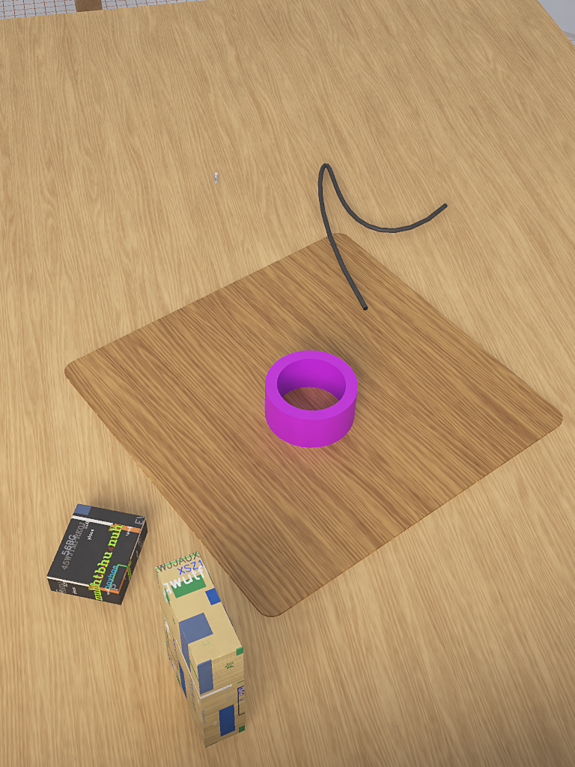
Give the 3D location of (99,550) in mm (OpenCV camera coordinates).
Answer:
(-184, 163, 974)

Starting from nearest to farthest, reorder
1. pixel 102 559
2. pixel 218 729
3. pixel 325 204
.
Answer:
pixel 218 729, pixel 102 559, pixel 325 204

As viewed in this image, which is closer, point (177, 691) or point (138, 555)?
point (177, 691)

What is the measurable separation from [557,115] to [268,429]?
76.9 centimetres

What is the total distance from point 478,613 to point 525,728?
117mm

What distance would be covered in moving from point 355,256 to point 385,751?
65.3cm

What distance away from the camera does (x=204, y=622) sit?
782 millimetres

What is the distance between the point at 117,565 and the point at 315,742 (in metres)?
0.250

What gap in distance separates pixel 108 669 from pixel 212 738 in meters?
0.122

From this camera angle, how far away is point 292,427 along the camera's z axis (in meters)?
1.078

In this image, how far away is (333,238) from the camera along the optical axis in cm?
132.6

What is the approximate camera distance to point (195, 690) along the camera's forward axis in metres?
0.818

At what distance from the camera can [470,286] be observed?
1281 mm

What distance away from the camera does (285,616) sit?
0.964m

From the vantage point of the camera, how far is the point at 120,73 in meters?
1.594

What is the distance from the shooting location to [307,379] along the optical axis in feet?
3.761

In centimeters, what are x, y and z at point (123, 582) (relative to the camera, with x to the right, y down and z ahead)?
(-15.8, 19.1, 95.9)

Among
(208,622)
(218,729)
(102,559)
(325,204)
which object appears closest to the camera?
(208,622)

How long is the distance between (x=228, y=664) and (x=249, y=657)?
0.528 ft

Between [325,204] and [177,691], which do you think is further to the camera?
[325,204]

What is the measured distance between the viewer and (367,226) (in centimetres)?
134.4

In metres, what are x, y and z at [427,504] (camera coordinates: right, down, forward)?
(0.148, 0.127, 1.051)

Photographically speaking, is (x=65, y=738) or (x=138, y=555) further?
(x=138, y=555)
